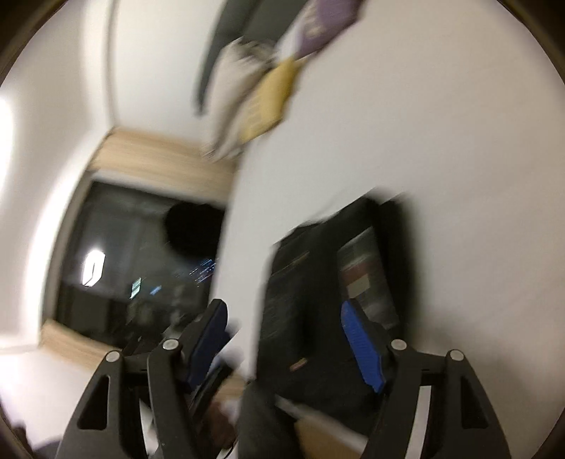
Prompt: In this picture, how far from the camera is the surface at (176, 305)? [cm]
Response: 224.8 cm

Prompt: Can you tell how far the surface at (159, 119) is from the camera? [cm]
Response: 195.7 cm

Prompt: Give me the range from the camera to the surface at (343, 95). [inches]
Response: 14.3 in

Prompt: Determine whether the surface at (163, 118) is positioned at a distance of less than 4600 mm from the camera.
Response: Yes

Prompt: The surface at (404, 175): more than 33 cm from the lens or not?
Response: No

